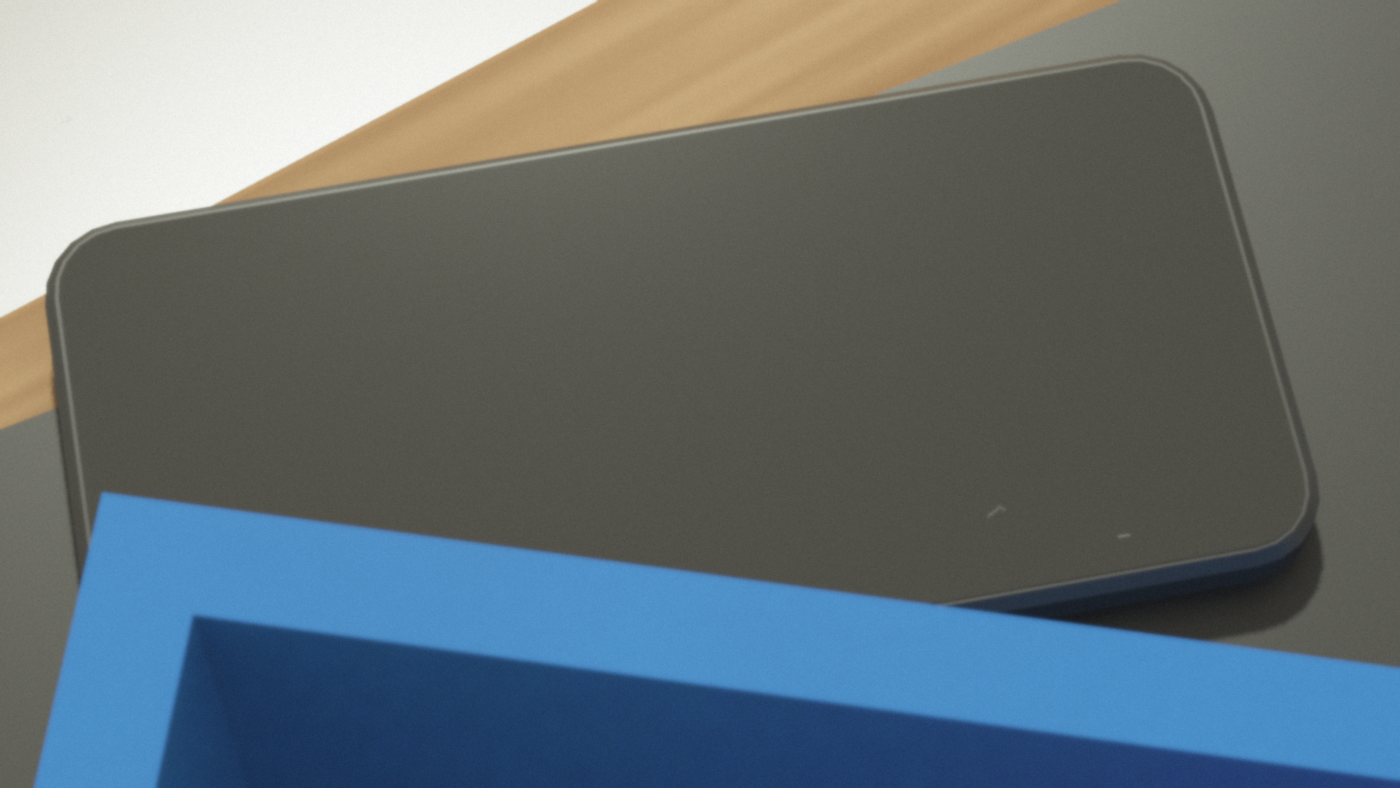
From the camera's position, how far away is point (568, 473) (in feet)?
1.531

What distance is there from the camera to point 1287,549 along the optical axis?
0.464m

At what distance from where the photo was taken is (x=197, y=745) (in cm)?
35.0

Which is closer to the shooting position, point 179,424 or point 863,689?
point 863,689

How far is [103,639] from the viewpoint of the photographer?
0.338 m

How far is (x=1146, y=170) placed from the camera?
48.5 centimetres

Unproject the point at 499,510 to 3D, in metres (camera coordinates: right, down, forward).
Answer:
(-0.025, 0.014, 0.465)

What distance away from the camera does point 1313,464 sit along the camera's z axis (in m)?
0.470

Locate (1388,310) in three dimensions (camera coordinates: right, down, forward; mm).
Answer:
(88, -11, 486)

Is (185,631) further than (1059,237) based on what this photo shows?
No

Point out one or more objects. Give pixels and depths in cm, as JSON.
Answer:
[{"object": "phone", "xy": [735, 351], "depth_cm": 47.4}]

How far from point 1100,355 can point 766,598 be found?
0.143 m

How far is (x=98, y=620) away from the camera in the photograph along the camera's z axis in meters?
0.338

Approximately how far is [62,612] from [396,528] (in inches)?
1.69

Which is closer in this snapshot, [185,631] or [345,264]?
[185,631]

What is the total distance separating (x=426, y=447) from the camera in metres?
0.468

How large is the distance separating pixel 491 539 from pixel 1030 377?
0.230ft

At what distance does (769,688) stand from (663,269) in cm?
14.9
